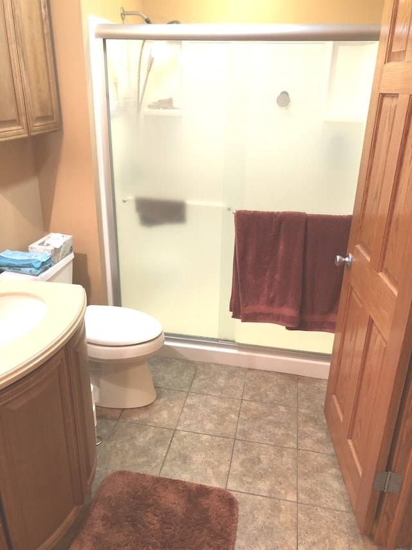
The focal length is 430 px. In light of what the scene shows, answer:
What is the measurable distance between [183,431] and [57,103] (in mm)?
1676

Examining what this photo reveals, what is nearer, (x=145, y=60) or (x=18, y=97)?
(x=18, y=97)

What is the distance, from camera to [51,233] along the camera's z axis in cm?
228

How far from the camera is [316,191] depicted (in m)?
2.22

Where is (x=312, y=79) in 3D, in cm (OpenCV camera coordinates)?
(51, -94, 205)

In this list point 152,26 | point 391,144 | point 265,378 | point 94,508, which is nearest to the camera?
point 391,144

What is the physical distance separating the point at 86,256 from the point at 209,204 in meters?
0.75

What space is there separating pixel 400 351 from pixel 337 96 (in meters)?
1.34

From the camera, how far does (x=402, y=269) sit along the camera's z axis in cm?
126

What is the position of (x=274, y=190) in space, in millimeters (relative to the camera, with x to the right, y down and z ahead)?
(362, -446, 2256)

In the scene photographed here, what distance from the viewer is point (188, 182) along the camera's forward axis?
92.8 inches

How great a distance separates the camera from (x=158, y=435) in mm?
2018

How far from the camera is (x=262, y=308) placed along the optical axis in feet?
7.27

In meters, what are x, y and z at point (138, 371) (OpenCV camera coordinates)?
(-0.34, 0.48, 2.14)

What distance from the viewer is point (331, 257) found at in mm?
2072

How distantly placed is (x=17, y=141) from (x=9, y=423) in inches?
55.6

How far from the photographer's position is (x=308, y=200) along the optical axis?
2.24 m

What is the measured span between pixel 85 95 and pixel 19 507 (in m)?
1.73

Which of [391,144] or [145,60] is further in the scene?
[145,60]

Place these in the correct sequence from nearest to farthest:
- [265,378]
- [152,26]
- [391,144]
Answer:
[391,144]
[152,26]
[265,378]

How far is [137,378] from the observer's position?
7.07 ft

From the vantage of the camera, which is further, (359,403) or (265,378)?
(265,378)

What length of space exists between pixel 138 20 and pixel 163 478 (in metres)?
2.61
